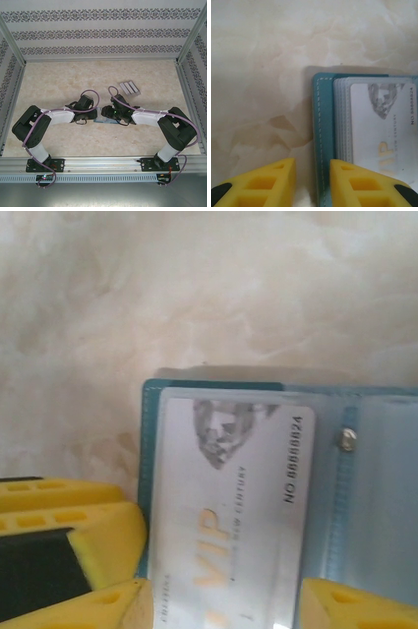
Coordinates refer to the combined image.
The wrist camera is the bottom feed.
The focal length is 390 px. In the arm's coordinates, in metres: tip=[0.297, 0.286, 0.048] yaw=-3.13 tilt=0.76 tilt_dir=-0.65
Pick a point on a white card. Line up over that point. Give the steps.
White card: pixel (224, 526)
Going straight down, the gripper lands at: (276, 571)
Error right in the picture: about -0.019 m
Error up in the picture: about 0.011 m
Picture right, in the arm's axes = (cos(yaw), sin(yaw)) = (cos(-3.13), sin(-3.13)) = (-1.000, -0.012)
Picture up, in the arm's axes = (-sin(yaw), cos(yaw)) = (0.012, -1.000)
Move = error right * picture right + error up * picture up = -0.019 * (-1.000, -0.012) + 0.011 * (0.012, -1.000) = (0.019, -0.011) m
Goal = tip + move = (0.297, 0.286) + (0.019, -0.011) = (0.316, 0.275) m
Length of the move = sqrt(0.019^2 + (-0.011)^2) = 0.022 m
Lined up before the move (within 0.02 m)? 0.022 >= 0.02, so no
